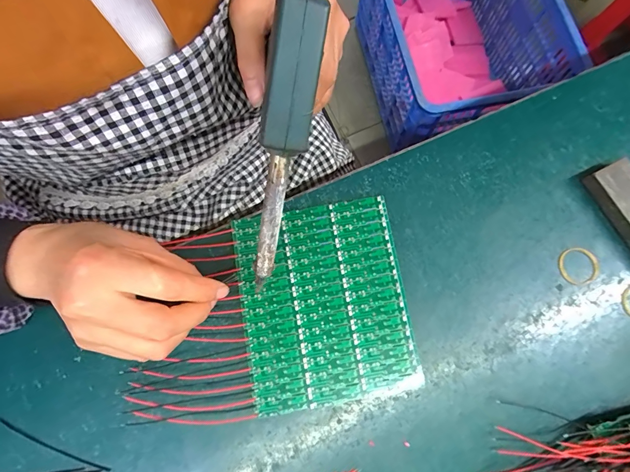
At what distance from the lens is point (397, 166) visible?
309 mm

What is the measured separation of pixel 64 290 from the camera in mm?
204

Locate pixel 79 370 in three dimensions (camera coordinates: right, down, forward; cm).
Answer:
(-18.1, 10.3, 26.8)

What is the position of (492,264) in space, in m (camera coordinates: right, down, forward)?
(0.147, 0.024, 0.289)

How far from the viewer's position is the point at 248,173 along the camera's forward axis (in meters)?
0.375

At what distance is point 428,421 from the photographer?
0.265m

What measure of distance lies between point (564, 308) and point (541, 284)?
0.024 m

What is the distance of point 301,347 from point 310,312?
0.026 m

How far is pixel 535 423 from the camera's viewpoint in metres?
0.259

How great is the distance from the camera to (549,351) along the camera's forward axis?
27.5 cm

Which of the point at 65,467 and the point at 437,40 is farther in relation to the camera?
the point at 437,40

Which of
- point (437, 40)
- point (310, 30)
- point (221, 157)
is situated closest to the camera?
point (310, 30)

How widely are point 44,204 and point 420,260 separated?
0.383m

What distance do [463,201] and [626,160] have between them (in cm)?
13.6

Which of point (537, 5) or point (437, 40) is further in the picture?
point (437, 40)

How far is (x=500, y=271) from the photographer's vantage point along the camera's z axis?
11.39 inches

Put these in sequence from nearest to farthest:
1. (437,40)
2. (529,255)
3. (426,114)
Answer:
(529,255), (426,114), (437,40)

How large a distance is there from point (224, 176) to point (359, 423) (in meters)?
0.266

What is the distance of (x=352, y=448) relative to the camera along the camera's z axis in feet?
0.855

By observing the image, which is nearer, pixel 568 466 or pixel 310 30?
pixel 310 30

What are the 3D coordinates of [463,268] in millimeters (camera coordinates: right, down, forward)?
(123, 27, 289)

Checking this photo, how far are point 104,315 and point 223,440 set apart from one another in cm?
13.1

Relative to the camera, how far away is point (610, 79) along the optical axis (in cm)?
32.2
